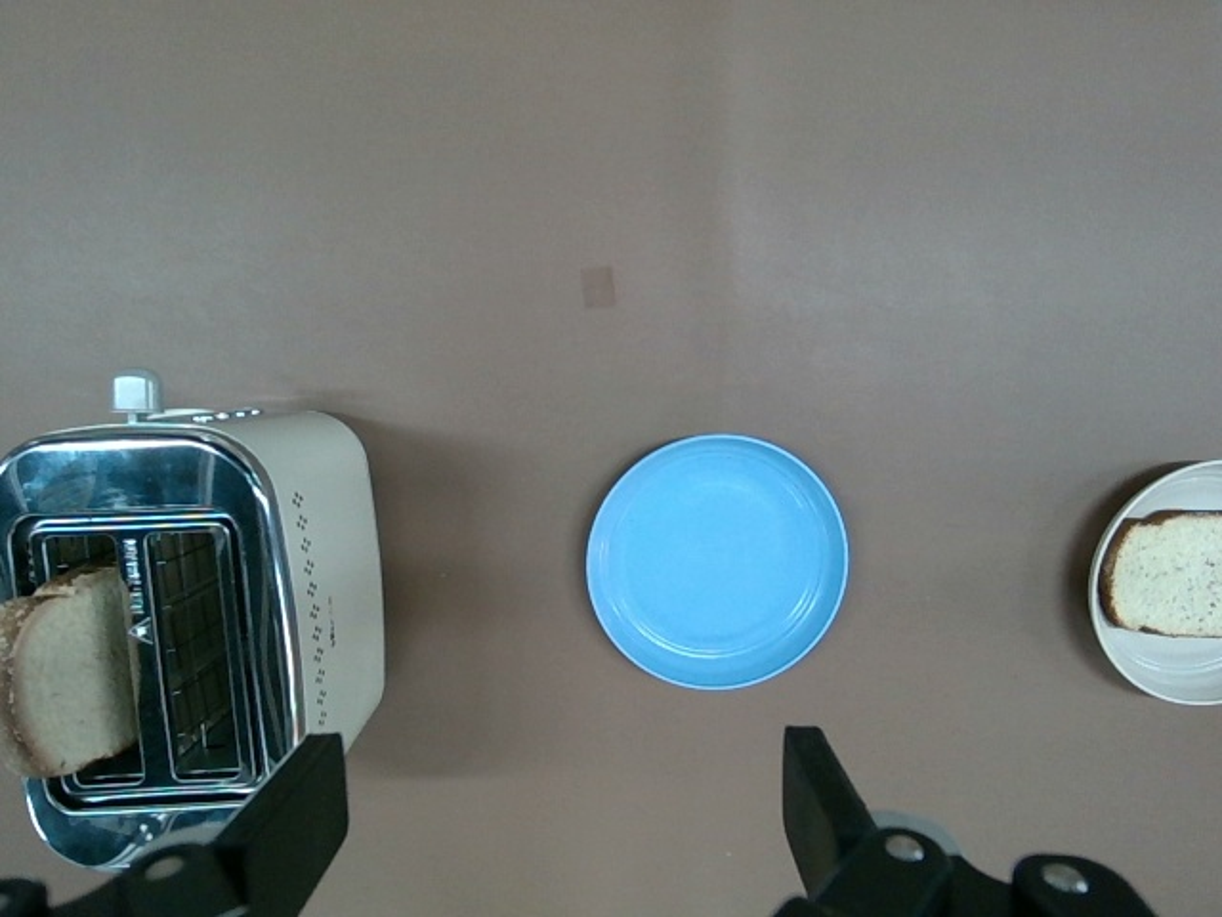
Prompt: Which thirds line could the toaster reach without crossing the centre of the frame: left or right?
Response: left

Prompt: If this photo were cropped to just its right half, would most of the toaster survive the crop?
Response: no

